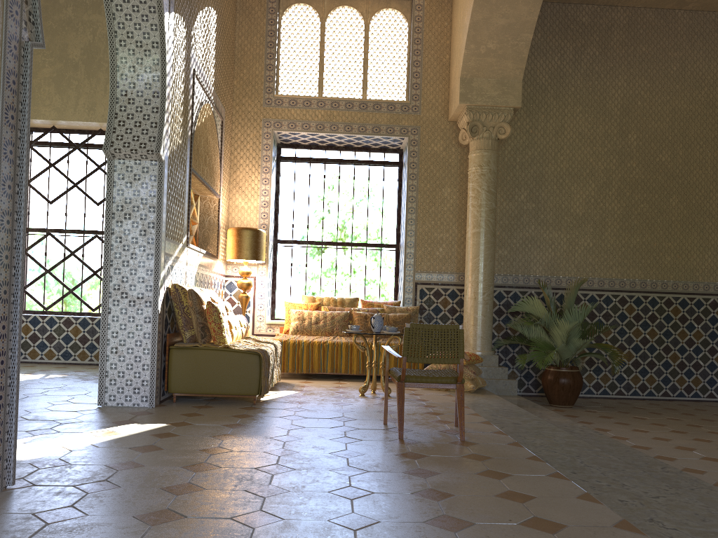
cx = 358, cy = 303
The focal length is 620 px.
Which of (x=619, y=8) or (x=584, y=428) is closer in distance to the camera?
(x=584, y=428)

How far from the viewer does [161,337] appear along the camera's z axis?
8074 millimetres

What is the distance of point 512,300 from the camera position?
42.8 ft

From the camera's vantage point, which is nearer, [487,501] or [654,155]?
[487,501]

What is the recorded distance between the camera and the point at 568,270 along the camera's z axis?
1309cm

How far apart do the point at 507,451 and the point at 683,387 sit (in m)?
9.01

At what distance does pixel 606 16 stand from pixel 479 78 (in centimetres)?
367

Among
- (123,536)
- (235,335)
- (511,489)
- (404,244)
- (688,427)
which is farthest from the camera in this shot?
(404,244)

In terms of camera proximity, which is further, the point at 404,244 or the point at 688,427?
the point at 404,244

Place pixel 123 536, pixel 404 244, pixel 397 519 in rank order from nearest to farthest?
1. pixel 123 536
2. pixel 397 519
3. pixel 404 244

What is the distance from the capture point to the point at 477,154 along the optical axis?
12.2 m

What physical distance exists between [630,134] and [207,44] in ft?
28.8

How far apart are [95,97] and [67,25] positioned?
5.18ft

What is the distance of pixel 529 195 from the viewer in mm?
13073

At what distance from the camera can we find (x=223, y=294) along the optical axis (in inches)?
493

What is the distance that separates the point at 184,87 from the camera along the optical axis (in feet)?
28.8

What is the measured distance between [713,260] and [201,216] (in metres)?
10.6

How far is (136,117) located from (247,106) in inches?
213

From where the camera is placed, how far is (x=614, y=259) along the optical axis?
43.1ft

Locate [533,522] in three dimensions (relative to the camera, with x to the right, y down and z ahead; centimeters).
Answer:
(112, 140, 397)

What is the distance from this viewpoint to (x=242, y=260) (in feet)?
40.6

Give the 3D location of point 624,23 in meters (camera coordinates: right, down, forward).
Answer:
(5.64, -5.96, 13.20)

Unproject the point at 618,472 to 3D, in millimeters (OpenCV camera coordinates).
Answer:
(2240, 1461, 5367)
